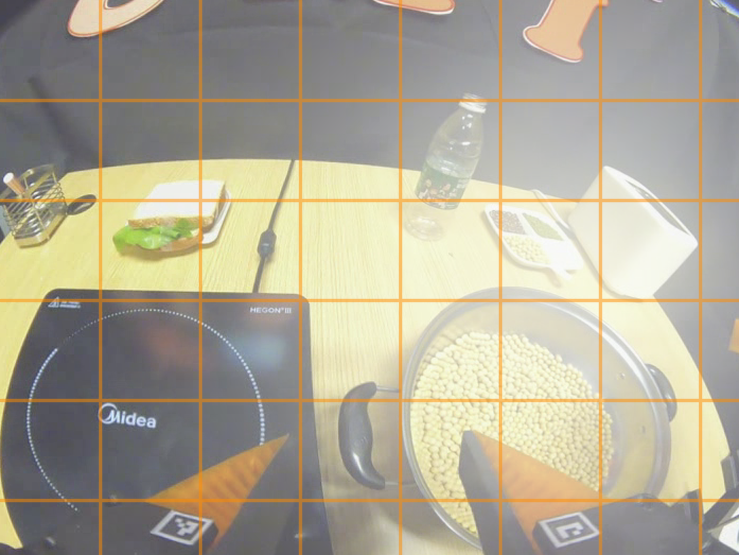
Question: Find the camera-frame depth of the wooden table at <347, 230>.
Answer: 430mm

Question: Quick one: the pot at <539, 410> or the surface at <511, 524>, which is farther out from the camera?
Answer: The pot at <539, 410>

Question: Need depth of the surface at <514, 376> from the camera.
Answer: 295mm

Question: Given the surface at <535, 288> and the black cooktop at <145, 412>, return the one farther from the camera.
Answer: The surface at <535, 288>

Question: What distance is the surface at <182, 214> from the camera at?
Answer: 345mm

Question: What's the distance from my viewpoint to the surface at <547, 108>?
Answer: 498mm

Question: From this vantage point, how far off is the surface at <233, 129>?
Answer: 548mm

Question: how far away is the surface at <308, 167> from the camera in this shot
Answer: 568mm

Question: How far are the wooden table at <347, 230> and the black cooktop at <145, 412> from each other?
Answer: 329mm

